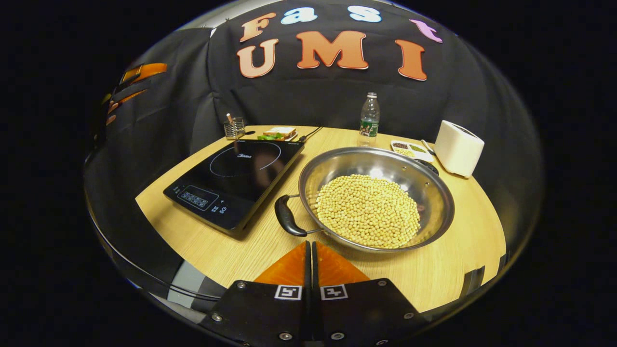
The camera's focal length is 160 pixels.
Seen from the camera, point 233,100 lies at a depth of 79.3 centimeters.
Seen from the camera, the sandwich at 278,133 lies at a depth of 53.9 centimeters.
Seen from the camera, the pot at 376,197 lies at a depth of 27.9 centimeters.
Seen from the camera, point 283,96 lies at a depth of 74.2 centimeters.
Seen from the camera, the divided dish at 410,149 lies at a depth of 46.8 centimeters.
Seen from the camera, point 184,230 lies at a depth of 22.3 centimeters.
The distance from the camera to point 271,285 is 6.9 centimeters.
